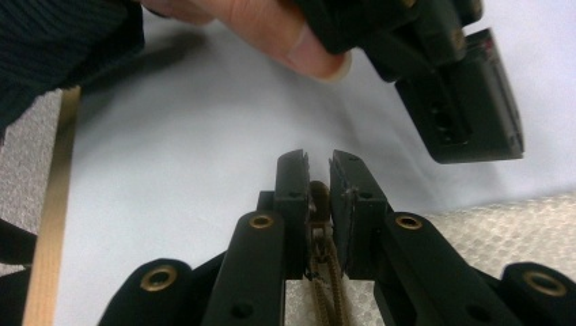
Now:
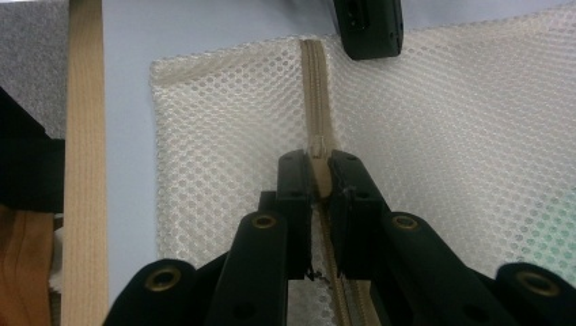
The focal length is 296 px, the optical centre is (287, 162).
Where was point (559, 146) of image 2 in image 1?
out of view
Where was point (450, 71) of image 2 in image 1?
hidden
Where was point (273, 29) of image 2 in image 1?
hidden
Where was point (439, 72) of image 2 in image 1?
hidden
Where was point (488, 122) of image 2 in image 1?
out of view
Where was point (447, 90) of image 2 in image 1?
hidden
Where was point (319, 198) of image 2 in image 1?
moved
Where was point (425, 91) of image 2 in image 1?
hidden
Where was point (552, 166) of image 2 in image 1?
out of view
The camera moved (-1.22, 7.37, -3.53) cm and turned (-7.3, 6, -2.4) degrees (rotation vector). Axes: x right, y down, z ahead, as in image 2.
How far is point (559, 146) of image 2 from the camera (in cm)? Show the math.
In image 1: out of view, so can't triangulate
Depth by eye ≈ 13.6 cm
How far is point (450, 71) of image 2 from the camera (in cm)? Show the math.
In image 1: hidden, so can't triangulate
Depth by eye ≈ 15.0 cm
